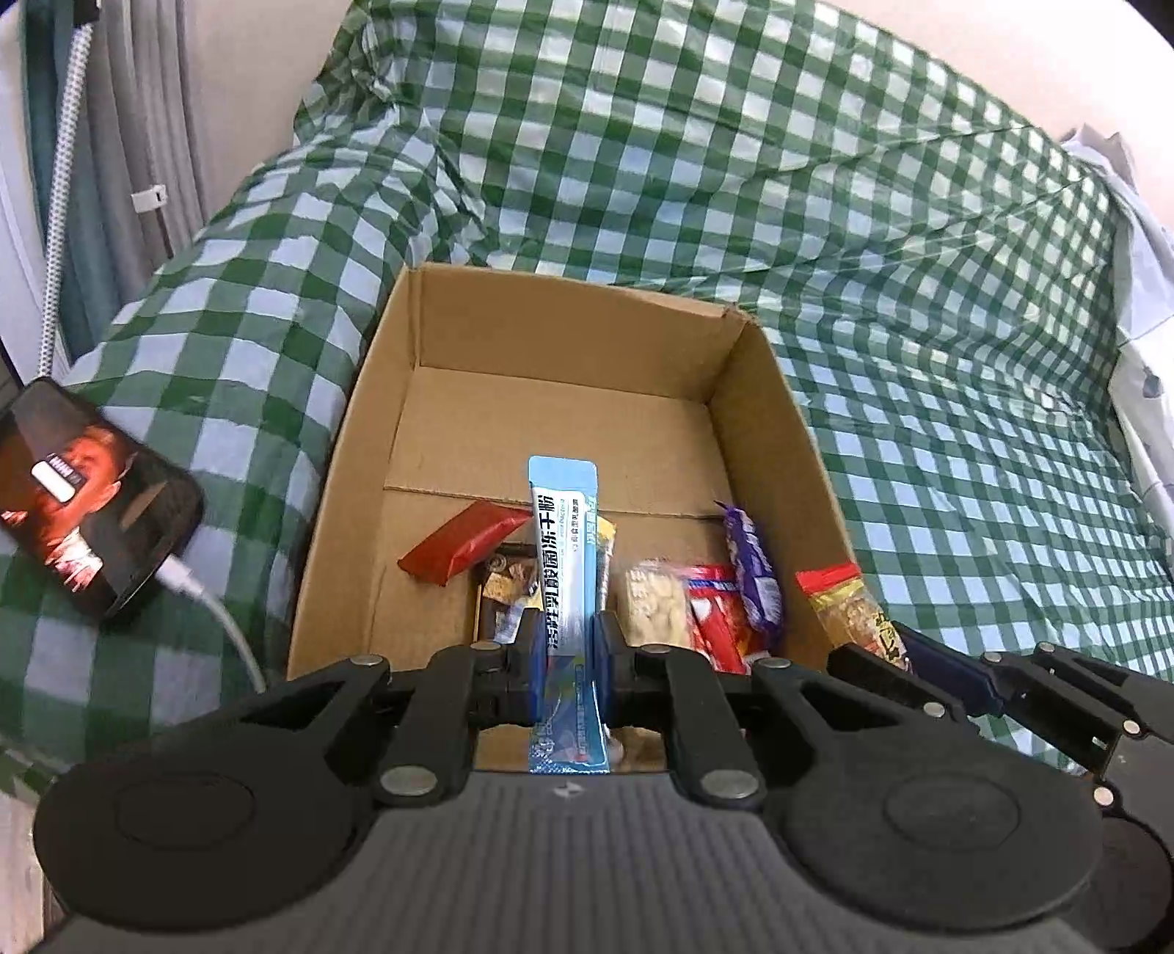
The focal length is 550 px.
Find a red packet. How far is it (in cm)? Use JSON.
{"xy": [459, 547], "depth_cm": 32.1}
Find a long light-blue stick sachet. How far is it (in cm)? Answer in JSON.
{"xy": [563, 558], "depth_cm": 16.2}
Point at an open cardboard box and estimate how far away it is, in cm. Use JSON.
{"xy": [778, 412], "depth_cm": 36.8}
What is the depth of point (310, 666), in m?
0.206
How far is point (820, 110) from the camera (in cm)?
49.2
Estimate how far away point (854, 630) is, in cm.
16.4
